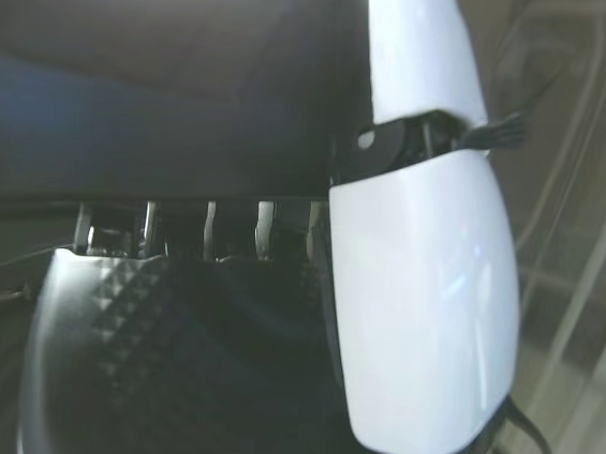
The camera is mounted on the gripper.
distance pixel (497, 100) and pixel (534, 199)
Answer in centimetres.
Just about 65.6 centimetres.
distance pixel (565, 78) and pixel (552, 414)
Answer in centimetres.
Just about 197.8 centimetres.
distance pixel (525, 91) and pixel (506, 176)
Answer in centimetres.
Just about 49.2 centimetres.
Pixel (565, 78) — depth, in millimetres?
It's 1885 millimetres away.
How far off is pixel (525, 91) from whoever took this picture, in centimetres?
197.6 centimetres, roughly.
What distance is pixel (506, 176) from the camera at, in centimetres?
Roughly 218.7 centimetres from the viewpoint.
